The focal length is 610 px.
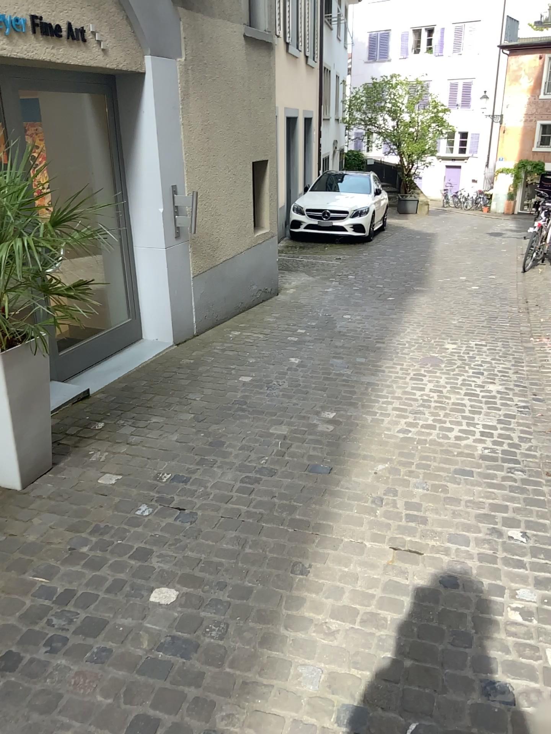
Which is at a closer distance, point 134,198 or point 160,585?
point 160,585

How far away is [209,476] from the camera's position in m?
3.06

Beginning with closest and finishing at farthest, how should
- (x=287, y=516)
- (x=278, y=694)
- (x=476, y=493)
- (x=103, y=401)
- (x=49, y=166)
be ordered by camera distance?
(x=278, y=694)
(x=287, y=516)
(x=476, y=493)
(x=103, y=401)
(x=49, y=166)

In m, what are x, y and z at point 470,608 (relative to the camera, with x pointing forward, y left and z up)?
(2.16, -0.70, -0.88)

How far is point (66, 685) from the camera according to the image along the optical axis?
183 centimetres

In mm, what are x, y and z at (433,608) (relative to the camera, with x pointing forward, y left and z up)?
(2162, -563, -882)

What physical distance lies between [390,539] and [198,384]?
6.82 ft

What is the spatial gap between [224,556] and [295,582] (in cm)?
32

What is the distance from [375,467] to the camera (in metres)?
3.17

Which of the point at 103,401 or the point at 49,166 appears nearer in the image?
the point at 103,401

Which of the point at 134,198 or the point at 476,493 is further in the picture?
the point at 134,198

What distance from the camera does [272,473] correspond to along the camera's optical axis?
10.1 feet

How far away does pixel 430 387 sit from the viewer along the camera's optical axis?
14.1ft

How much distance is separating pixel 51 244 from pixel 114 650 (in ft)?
5.30

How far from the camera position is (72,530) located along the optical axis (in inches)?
101

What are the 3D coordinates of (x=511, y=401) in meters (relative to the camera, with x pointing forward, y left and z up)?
(4.05, -1.57, -0.28)

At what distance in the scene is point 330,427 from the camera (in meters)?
3.63

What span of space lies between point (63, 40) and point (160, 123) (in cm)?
114

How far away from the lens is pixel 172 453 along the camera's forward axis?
3283 millimetres

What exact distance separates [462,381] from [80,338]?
277 cm

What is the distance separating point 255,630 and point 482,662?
28.9 inches

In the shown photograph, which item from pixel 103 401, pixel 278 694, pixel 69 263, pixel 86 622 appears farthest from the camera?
pixel 103 401

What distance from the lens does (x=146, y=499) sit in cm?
284
